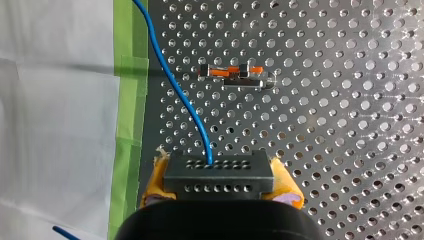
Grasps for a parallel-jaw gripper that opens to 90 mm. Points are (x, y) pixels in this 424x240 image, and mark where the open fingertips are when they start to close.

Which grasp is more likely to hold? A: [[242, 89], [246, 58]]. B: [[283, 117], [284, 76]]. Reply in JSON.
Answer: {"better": "A", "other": "finger_hits_object"}

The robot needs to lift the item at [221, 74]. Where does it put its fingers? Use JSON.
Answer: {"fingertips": [[238, 96], [242, 52]]}

